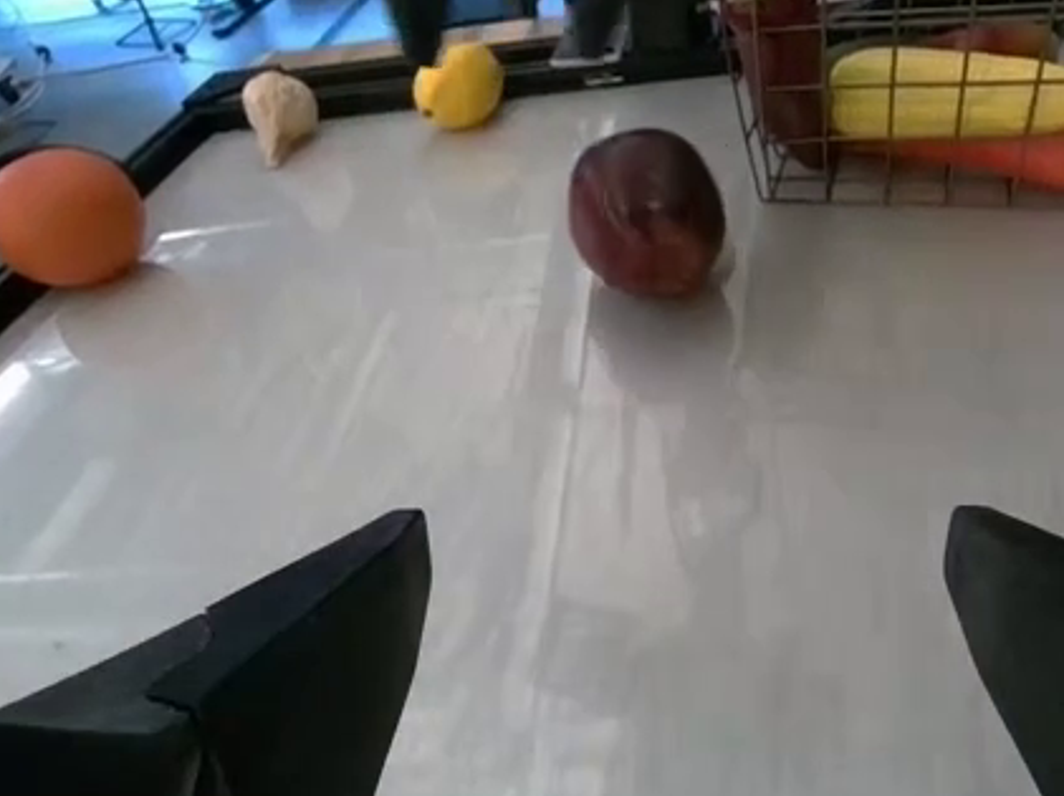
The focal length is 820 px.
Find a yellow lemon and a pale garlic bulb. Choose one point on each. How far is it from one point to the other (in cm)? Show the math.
Yellow lemon: pixel (456, 87), depth ≈ 52.5 cm
Pale garlic bulb: pixel (281, 104), depth ≈ 55.2 cm
Gap across the image ≈ 12.4 cm
Depth gap = 55.2 − 52.5 = 2.7 cm
Distance = √(gap across the image² + depth gap²) = √(12.4² + 2.7²) = 12.7 cm
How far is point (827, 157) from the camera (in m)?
0.412
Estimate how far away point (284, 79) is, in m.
0.562
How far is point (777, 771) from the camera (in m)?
0.210
